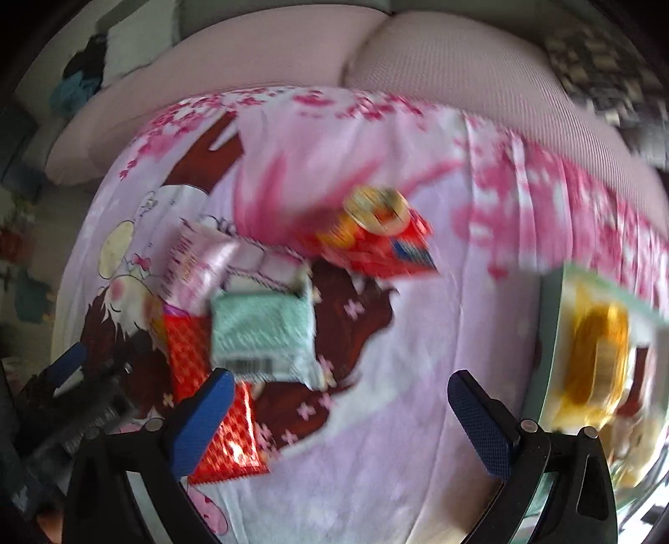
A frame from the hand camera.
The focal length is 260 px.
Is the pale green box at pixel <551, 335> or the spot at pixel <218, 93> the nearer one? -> pale green box at pixel <551, 335>
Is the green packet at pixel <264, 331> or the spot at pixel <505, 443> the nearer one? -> spot at pixel <505, 443>
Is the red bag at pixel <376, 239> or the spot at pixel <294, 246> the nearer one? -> red bag at pixel <376, 239>
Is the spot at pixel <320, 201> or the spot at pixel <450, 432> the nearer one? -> spot at pixel <450, 432>
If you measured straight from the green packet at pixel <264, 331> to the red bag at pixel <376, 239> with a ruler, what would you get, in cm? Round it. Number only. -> 8
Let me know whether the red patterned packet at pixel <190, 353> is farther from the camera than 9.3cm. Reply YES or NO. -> YES
